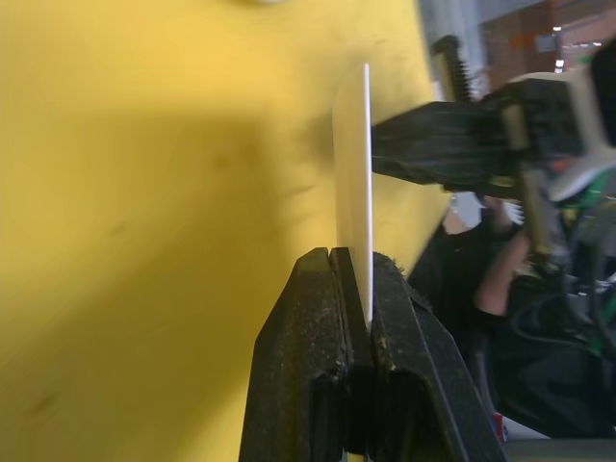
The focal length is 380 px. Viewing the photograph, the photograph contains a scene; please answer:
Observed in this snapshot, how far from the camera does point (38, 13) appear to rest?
78mm

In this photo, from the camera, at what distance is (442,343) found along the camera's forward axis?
0.066 metres

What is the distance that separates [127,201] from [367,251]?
5.9 cm

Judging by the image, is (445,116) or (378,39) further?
(378,39)

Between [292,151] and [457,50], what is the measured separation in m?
0.112

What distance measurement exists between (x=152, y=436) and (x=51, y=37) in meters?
0.092

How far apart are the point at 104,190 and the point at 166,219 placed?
1.7cm

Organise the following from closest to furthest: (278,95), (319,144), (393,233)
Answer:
(278,95) < (319,144) < (393,233)

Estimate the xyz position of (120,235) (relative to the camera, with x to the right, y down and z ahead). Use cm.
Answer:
(-4.4, 0.1, 8.7)

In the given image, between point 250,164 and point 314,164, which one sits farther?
point 314,164

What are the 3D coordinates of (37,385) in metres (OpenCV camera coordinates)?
(-0.052, 0.029, 0.071)

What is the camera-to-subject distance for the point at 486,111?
0.556ft

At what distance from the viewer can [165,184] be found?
99 millimetres

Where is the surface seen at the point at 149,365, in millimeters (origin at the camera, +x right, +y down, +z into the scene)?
(-38, 32, 89)

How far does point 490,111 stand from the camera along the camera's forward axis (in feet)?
0.561

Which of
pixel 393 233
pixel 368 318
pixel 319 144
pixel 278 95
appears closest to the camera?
pixel 368 318

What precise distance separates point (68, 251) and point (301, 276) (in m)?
0.049

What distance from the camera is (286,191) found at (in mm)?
147

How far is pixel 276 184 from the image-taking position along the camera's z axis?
0.142m

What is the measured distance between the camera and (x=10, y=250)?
2.74 inches

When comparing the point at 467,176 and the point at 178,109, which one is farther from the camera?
the point at 467,176

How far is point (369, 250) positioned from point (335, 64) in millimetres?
161

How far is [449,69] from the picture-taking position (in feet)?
0.651
